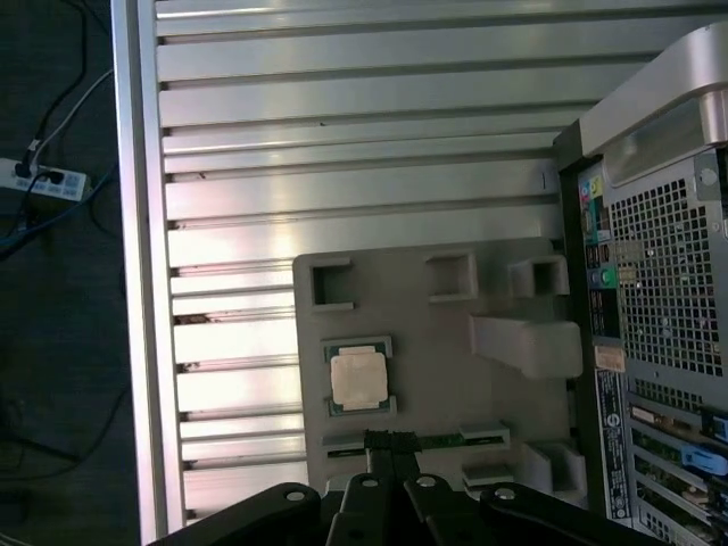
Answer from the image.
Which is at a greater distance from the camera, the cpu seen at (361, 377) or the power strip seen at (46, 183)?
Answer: power strip
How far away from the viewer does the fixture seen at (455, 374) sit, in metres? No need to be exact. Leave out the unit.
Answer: 0.37
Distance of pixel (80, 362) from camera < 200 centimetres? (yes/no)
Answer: yes
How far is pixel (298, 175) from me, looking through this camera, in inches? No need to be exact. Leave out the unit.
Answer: 15
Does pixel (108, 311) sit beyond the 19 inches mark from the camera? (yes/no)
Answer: yes
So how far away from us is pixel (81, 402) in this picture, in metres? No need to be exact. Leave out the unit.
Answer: 1.15
